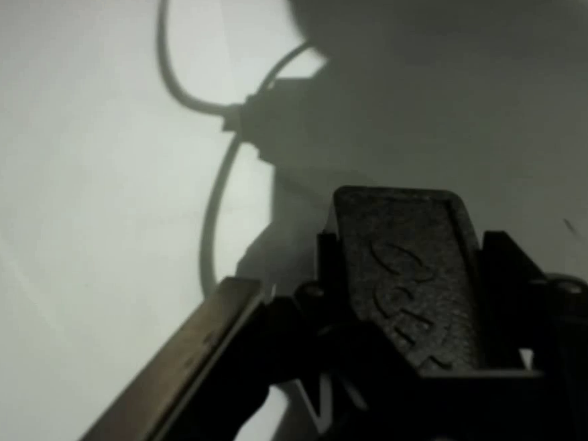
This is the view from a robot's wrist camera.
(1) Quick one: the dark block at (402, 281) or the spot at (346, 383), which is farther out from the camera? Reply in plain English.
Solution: In this photo, of the spot at (346, 383) and the dark block at (402, 281), the more distant one is the dark block at (402, 281).
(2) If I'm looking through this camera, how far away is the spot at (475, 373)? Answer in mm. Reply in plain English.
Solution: Measured from the camera, the spot at (475, 373) is 96 mm away.
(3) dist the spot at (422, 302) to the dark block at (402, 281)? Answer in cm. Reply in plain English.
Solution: The segment joining the spot at (422, 302) and the dark block at (402, 281) has a length of 0.9 cm.
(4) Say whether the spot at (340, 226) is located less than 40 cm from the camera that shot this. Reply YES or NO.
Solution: YES.
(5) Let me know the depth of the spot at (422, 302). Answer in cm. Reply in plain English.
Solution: The range from the camera to the spot at (422, 302) is 14.2 cm.
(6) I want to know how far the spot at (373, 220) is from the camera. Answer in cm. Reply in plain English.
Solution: The range from the camera to the spot at (373, 220) is 16.1 cm.
